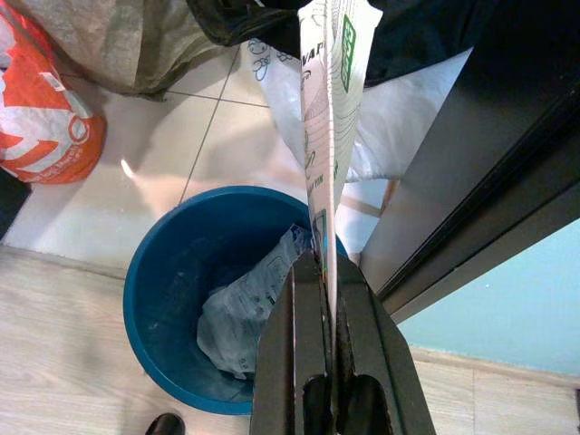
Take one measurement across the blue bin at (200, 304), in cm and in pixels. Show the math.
Physical span ≈ 27.6 cm
Opposite edges: (172, 394), (238, 187)
Span in the image = sqrt((238 - 172)^2 + (394 - 187)^2) = 217 px
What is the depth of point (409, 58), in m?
0.459
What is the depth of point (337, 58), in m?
0.110
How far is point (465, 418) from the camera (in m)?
0.670
